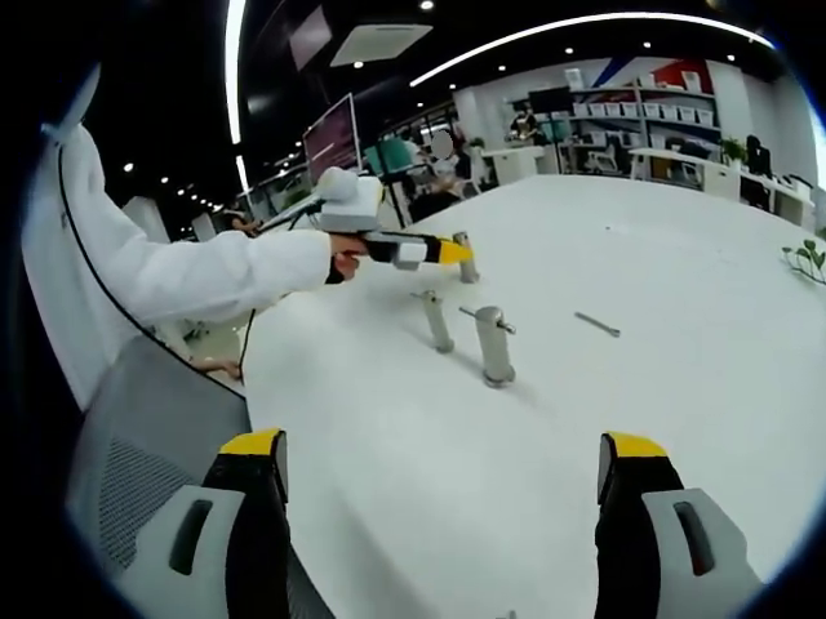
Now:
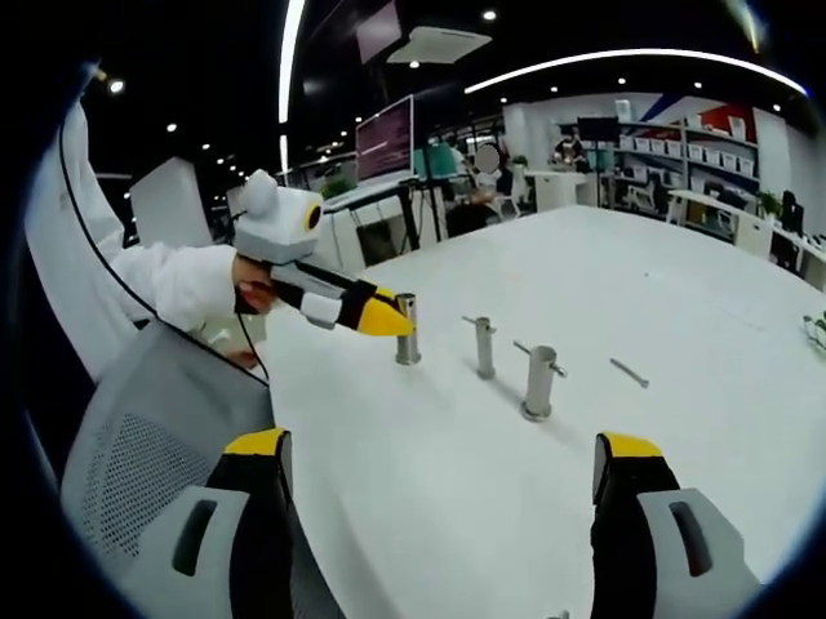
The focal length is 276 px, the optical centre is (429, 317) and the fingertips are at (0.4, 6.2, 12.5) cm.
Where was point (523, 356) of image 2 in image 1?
[470, 320]
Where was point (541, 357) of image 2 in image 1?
[488, 319]
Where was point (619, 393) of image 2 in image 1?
[586, 347]
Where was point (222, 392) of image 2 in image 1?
[203, 409]
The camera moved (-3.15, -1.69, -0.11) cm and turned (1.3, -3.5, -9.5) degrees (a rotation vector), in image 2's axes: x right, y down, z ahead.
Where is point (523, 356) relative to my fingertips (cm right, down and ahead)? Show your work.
Match in image 1: (470, 320)
Lens distortion: too large to triangulate
Depth ≈ 27.7 cm
Right of the camera ≈ 9.9 cm
Down from the camera ≈ 4.2 cm
Offset = (right, down, depth) - fingertips = (9.9, 4.2, 27.7) - (0.4, 6.2, 12.5) = (9.5, -2.0, 15.2) cm
Is that point where the fingertips would close? no
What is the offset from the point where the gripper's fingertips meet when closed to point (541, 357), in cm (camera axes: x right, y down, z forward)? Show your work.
Match in image 1: (488, 319)
Lens distortion: too large to triangulate
Depth ≈ 18.0 cm
Right of the camera ≈ 7.8 cm
Down from the camera ≈ 2.9 cm
Offset = (right, down, depth) - fingertips = (7.8, 2.9, 18.0) - (0.4, 6.2, 12.5) = (7.4, -3.3, 5.5) cm
Is that point where the fingertips would close? no
